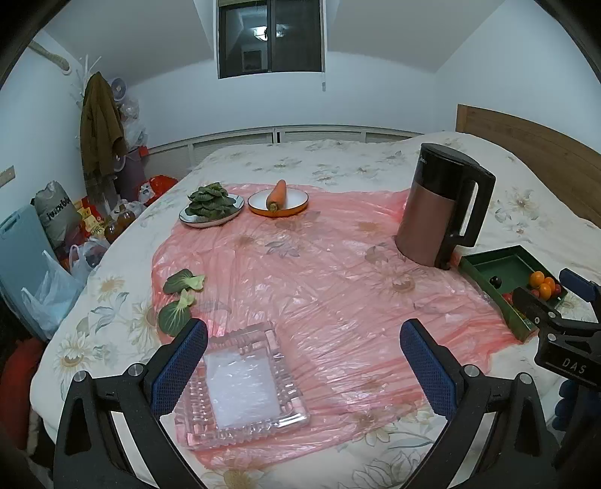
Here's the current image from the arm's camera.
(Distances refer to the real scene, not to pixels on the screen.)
distance from the spot at pixel (x=468, y=352) to the spot at pixel (x=323, y=371)	21 cm.
Distance (the spot at pixel (x=391, y=351), the spot at pixel (x=346, y=198))	49 cm.
camera-to-spot at pixel (x=144, y=334) distance	28 cm.
estimated 3D distance, the spot at pixel (x=468, y=147) to the spot at pixel (x=339, y=178)	79 cm.
